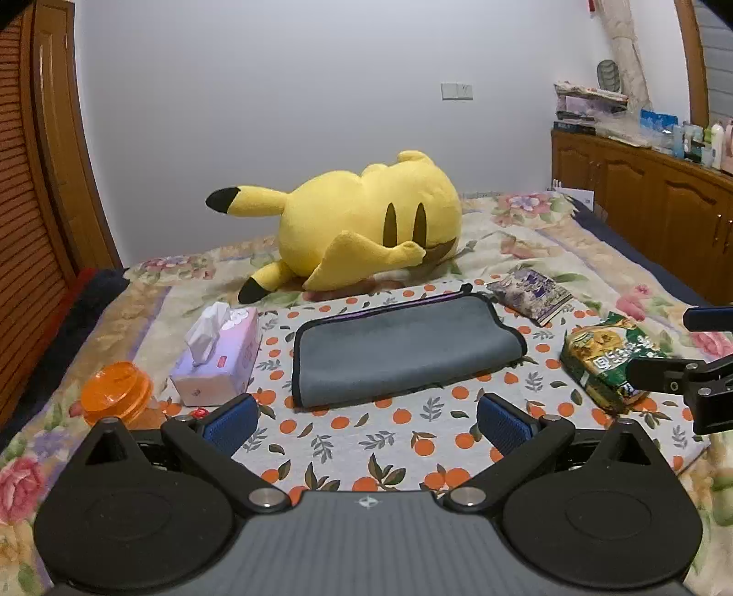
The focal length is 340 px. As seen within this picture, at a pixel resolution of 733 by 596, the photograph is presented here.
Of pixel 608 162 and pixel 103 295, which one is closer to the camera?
pixel 103 295

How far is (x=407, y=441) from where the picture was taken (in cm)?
33.7

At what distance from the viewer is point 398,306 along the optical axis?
0.56 m

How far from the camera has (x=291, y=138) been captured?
1.44 meters

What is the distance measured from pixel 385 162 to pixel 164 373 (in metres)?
1.45

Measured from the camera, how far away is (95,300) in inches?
24.67

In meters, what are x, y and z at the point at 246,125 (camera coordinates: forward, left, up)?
(1.365, 0.592, 0.915)

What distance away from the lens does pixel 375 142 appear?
151.5 centimetres

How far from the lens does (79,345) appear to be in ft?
1.68

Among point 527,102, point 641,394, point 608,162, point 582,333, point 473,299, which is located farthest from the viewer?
point 527,102

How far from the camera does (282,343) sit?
0.51 metres

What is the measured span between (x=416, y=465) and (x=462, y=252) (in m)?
0.56

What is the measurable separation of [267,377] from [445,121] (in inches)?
62.51

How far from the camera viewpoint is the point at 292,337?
0.52m

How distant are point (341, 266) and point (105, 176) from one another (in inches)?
66.62

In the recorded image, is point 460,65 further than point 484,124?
No

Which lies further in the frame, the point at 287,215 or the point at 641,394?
the point at 287,215

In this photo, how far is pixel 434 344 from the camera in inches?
17.66

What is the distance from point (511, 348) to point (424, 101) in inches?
59.45

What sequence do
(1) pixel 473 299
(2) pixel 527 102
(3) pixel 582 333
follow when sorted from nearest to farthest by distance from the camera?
1. (3) pixel 582 333
2. (1) pixel 473 299
3. (2) pixel 527 102

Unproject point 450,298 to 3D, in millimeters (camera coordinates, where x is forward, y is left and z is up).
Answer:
(552, -132, 32)

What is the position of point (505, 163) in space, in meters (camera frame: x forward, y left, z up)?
(1.641, -0.750, 0.848)

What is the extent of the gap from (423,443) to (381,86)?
1.61m
